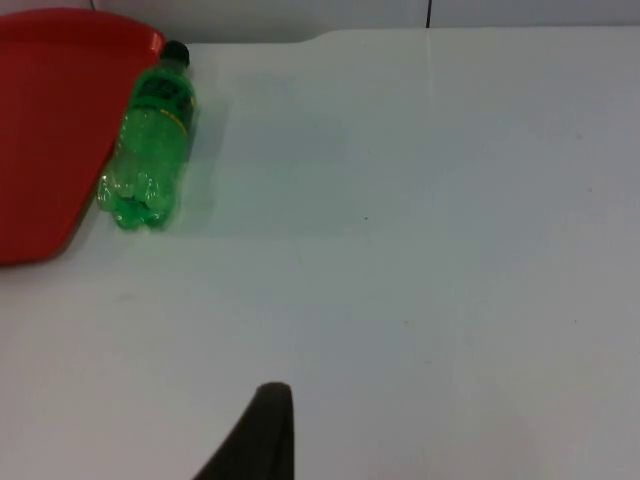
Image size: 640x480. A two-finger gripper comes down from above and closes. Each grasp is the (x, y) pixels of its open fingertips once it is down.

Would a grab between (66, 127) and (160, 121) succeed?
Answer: No

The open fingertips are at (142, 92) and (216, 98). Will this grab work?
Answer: No

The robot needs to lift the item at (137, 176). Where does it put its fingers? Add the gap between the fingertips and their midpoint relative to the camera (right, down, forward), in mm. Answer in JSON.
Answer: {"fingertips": [[115, 139], [194, 146]], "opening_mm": 76, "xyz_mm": [-151, -105, 563]}

